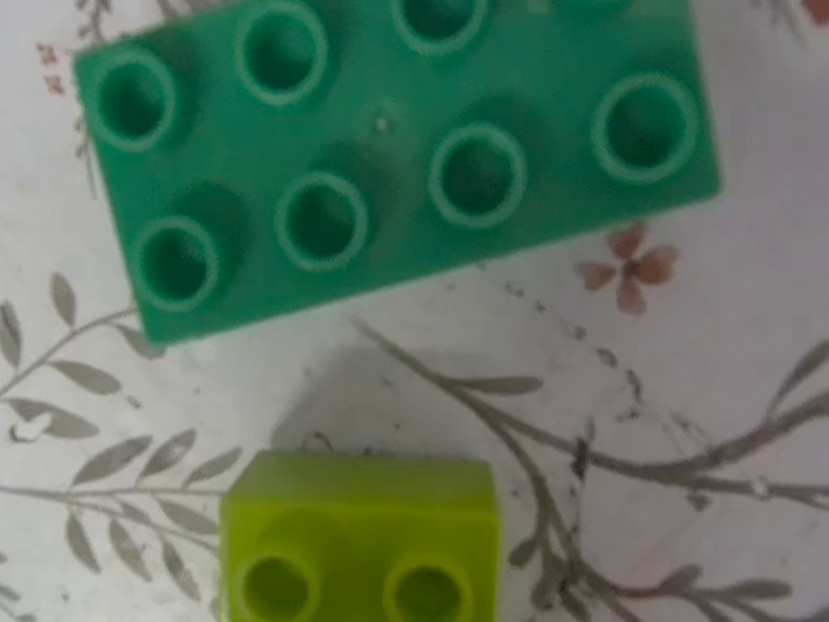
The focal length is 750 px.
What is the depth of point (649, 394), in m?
0.096
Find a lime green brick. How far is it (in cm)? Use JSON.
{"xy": [360, 613], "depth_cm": 8.4}
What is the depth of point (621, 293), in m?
0.094
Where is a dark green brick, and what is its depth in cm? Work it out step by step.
Location: (396, 103)
Edges: (105, 188), (695, 24)
Span in pixels = √((695 − 105)² + (188 − 24)²) = 612 px
Actual span ≈ 6.2 cm
Distance from the camera = focal length × actual span / span in pixels = 750 × 6.2 / 612 = 7.6 cm
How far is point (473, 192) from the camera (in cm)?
7.6
